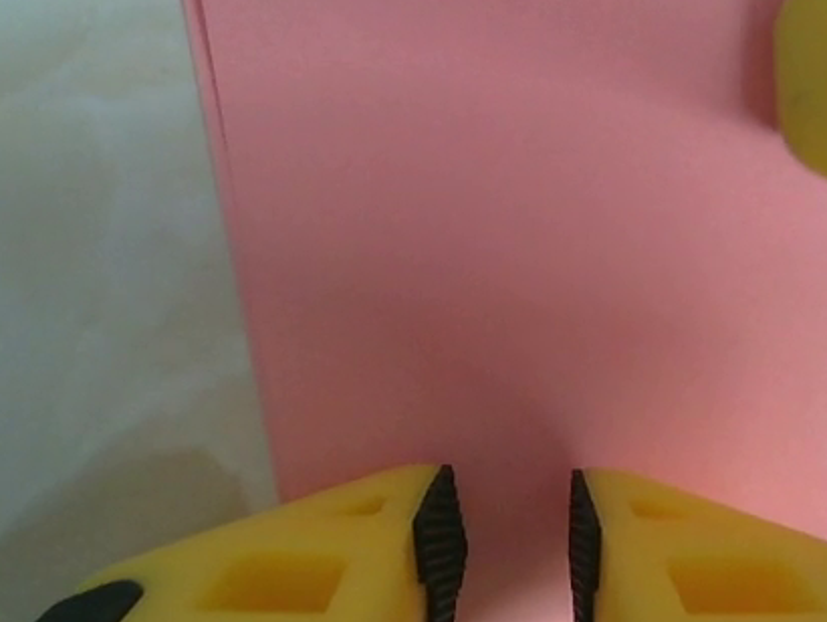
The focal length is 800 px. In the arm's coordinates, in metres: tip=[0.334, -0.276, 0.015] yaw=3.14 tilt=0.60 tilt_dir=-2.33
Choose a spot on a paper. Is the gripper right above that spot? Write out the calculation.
Paper: pixel (575, 128)
Spot straight below the gripper: (499, 497)
Error right in the picture ≈ 0.009 m
Error up in the picture ≈ 0.045 m
Picture right, in the arm's axes = (cos(yaw), sin(yaw)) = (cos(3.14), sin(3.14)) = (-1.000, 0.002)
Picture up, in the arm's axes = (-sin(yaw), cos(yaw)) = (-0.002, -1.000)
Move = error right × picture right + error up × picture up = 0.009 × (-1.000, 0.002) + 0.045 × (-0.002, -1.000) = (-0.009, -0.045) m
Target = tip + move = (0.334, -0.276) + (-0.009, -0.045) = (0.325, -0.321) m
Distance to move = √((-0.009)² + (-0.045)²) = 0.046 m
Lined up (within 0.02 m)? 0.046 ≥ 0.02, so no
